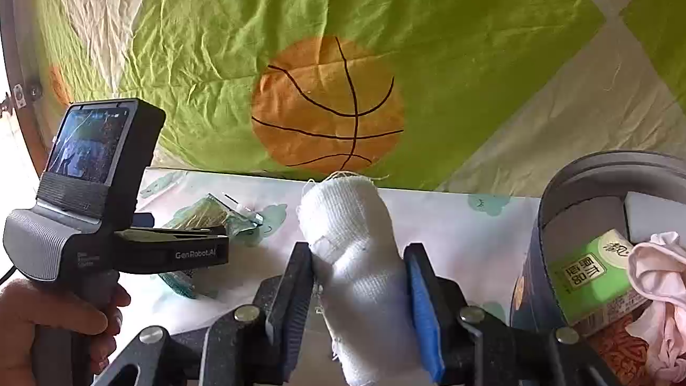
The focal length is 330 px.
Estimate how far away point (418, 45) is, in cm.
23.1
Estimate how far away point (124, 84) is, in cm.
34.3
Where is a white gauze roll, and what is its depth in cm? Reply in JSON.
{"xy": [345, 223], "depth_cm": 11.7}
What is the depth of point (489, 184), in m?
0.30
